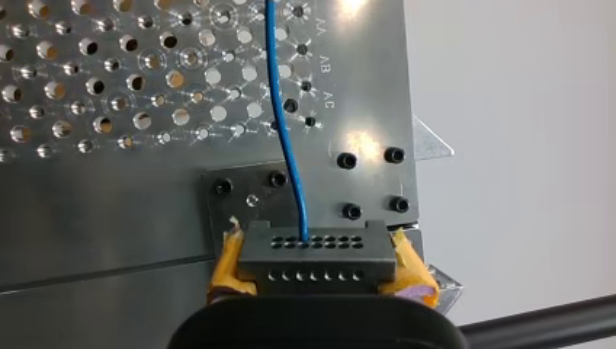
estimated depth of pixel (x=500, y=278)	12.8 inches.
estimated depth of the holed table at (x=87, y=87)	9.0 inches.
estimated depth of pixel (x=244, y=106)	9.5 inches.
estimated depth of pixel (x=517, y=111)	11.8 inches.
